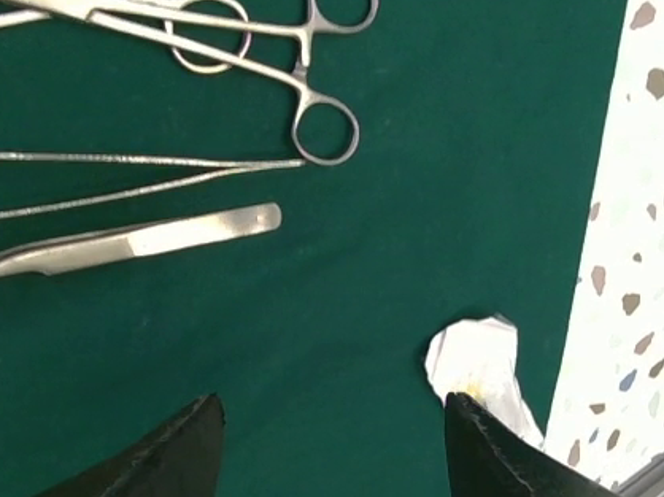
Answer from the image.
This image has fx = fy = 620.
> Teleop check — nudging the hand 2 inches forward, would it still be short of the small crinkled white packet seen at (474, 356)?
yep
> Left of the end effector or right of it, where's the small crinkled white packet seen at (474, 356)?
right
